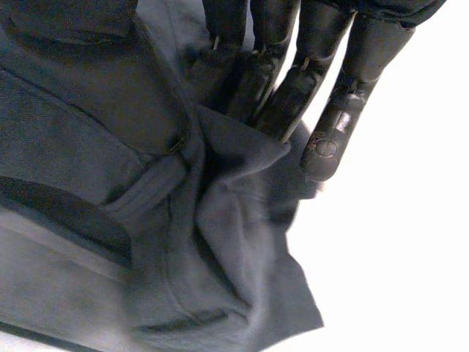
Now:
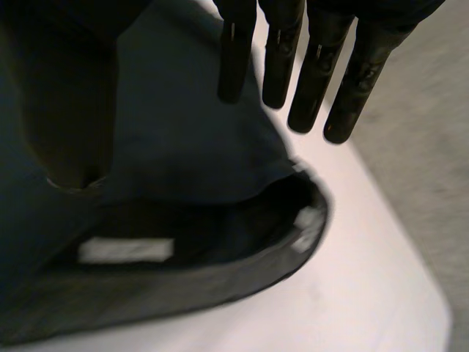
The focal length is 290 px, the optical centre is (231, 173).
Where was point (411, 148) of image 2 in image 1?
out of view
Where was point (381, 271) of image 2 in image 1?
out of view
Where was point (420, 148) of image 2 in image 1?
out of view
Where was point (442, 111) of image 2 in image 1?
out of view
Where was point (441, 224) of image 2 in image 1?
out of view
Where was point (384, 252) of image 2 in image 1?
out of view
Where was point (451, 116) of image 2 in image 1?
out of view
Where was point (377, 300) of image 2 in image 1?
out of view
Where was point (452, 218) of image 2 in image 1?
out of view
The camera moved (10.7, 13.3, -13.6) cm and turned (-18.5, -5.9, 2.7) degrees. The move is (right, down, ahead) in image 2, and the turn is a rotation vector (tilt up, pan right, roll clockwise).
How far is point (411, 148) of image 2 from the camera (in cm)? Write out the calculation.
Same point in image 1: out of view, so can't triangulate
Depth ≈ 60.1 cm
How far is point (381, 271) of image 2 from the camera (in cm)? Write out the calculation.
Same point in image 1: out of view, so can't triangulate
Depth ≈ 49.4 cm
